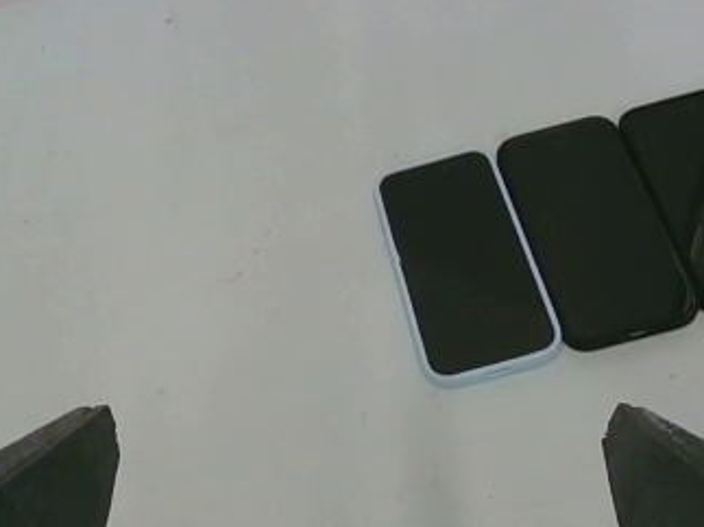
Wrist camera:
> Please give distance of the spot at column 256, row 434 from the spot at column 68, row 292.
A) 77 mm B) 36 mm C) 164 mm D) 349 mm
C)
> depth from camera for the spot at column 25, row 83
A) 651 mm B) 1258 mm
A)
> Not the pixel distance, the real one: how far is the spot at column 147, row 419 from the spot at column 301, row 264?
A) 73 mm B) 127 mm
B)
> Give an estimate of the distance between the spot at column 288, row 190 and the spot at column 650, row 327.
A) 83 mm B) 236 mm C) 140 mm
B)
> Tell me how far into the scene the spot at column 68, row 292 sits, measured from the camera.
A) 292 mm B) 968 mm C) 161 mm D) 532 mm
D)
> From the camera, how far is the spot at column 256, row 434?
A) 455 mm B) 1443 mm C) 982 mm D) 668 mm
A)
> Say the depth of the spot at column 650, row 327.
A) 441 mm B) 889 mm
A)
